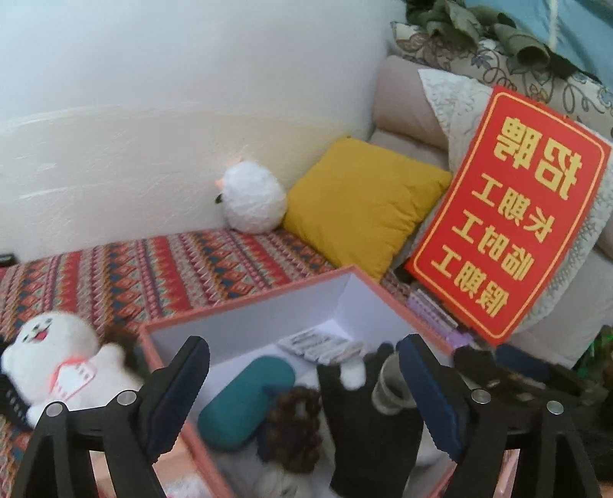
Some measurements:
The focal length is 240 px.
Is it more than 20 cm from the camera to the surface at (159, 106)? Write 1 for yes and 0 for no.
1
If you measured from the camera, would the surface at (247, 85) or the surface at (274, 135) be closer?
the surface at (247, 85)
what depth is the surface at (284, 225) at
roughly 78.7 cm
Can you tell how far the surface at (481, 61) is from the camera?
roughly 41.9 cm
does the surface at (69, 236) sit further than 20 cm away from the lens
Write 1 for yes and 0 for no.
1
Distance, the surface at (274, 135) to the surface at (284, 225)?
roughly 25.8 cm
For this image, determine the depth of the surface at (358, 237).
roughly 66.3 cm
